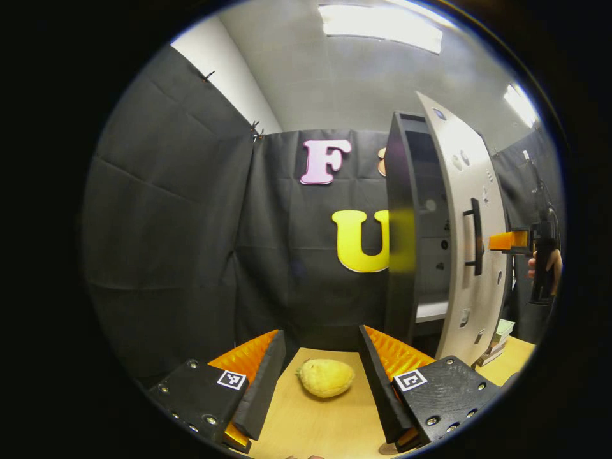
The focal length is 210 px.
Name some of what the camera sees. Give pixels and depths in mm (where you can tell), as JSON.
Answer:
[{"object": "tall dark cabinet", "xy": [401, 224], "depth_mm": 528}, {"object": "lumpy yellow lemon-like fruit", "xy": [325, 377], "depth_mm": 432}, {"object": "light wooden table", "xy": [310, 426]}]

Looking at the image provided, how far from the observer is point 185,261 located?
2.541ft

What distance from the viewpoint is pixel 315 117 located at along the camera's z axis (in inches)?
96.80

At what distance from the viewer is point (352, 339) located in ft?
2.56

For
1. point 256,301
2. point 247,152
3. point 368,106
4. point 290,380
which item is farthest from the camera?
point 368,106

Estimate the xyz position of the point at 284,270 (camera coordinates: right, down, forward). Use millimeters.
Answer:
(-103, 220, 938)

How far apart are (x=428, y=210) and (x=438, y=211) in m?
0.04

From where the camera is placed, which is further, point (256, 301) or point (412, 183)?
point (256, 301)

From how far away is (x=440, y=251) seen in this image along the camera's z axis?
24.80 inches

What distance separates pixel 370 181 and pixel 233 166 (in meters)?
0.79

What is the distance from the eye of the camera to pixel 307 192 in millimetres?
1036

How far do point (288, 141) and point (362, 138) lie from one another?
1.547 feet

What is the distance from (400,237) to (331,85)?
2289 millimetres

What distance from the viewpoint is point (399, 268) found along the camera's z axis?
54.1 centimetres

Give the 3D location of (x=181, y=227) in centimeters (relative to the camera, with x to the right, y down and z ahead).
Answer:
(-54.5, -1.3, 76.6)

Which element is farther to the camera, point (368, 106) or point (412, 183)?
point (368, 106)

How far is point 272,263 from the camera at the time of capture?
965 millimetres

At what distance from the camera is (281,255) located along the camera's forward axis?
0.96 m
